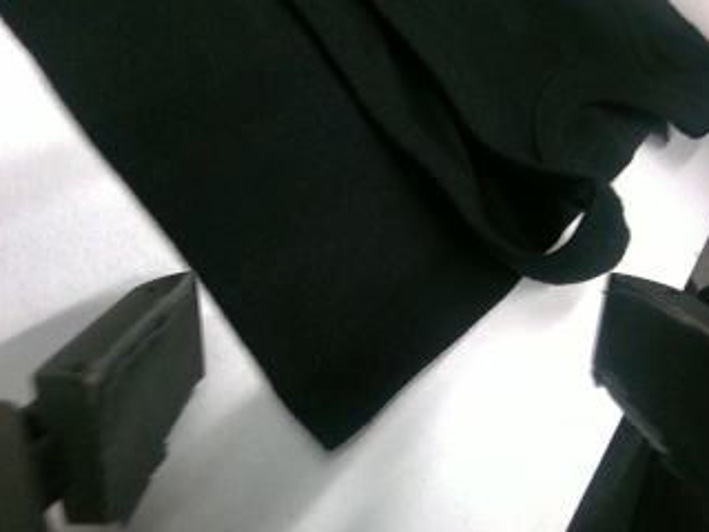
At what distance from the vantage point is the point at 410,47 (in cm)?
17.3

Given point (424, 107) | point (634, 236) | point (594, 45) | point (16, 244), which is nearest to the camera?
point (16, 244)

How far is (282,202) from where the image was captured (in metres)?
0.129

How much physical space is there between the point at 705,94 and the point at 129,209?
29.8cm

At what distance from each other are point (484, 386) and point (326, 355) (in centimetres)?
5.4

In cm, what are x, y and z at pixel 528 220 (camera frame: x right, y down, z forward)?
(5.9, -1.5, 16.2)

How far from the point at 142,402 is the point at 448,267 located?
3.94 inches

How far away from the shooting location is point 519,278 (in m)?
0.162

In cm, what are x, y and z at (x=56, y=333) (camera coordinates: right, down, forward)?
(-6.1, 1.4, 9.8)

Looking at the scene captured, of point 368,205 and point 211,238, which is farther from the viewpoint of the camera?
point 368,205

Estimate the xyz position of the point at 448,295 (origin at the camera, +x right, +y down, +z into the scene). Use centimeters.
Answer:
(2.8, 0.9, 14.4)

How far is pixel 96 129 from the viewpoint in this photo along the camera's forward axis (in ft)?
0.375

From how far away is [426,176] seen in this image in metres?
0.156

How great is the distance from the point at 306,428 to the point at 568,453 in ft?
0.296

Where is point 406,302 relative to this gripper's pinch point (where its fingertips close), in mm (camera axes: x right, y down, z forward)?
(5, 3, 22)

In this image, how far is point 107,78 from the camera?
11.9 cm

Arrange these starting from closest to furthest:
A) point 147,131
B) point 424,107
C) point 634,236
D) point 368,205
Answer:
point 147,131
point 368,205
point 424,107
point 634,236

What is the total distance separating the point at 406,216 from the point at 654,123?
0.598 ft

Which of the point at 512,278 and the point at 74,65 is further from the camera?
the point at 512,278

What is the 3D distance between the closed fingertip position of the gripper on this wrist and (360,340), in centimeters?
1.9

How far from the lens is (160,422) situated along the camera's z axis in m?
0.075

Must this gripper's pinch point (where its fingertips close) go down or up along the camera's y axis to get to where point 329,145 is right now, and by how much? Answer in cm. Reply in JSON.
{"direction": "up", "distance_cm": 4.4}

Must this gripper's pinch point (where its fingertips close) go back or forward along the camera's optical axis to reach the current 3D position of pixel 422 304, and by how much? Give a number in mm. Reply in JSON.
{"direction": "forward", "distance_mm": 25}

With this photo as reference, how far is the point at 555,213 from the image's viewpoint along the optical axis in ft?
0.539

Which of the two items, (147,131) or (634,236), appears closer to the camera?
(147,131)

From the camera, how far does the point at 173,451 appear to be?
10.0 cm

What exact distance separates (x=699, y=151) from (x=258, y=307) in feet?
0.927
